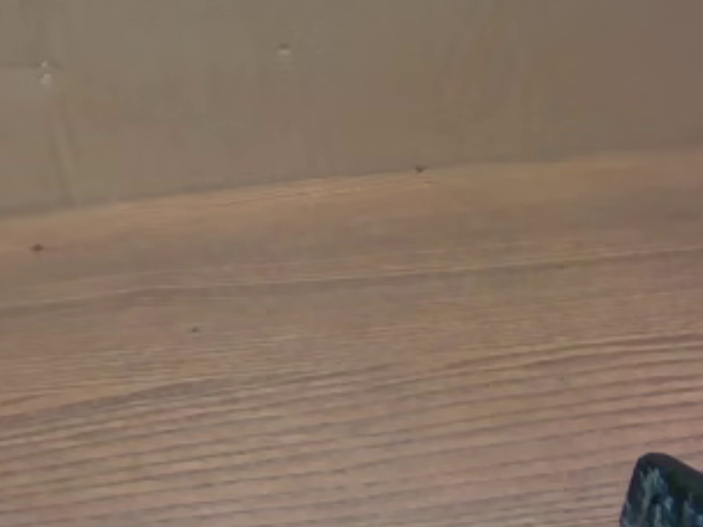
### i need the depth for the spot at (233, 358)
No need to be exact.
approx. 42 cm

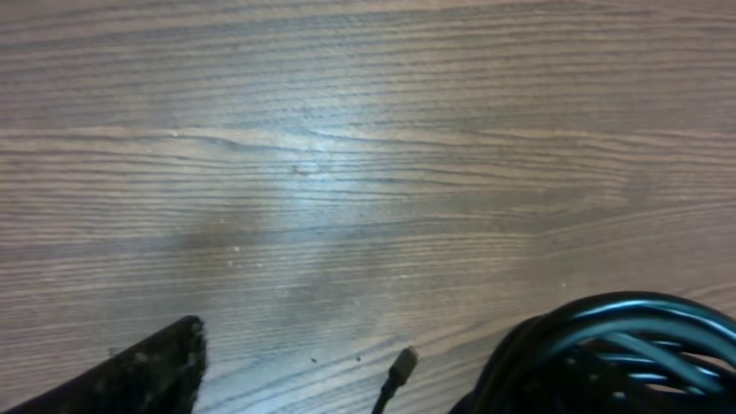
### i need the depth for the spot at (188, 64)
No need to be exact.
approx. 25 cm

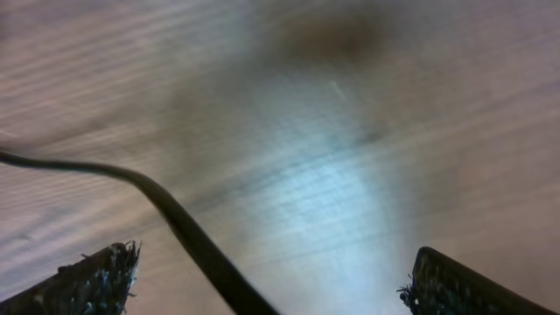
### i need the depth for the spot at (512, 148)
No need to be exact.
approx. 13 cm

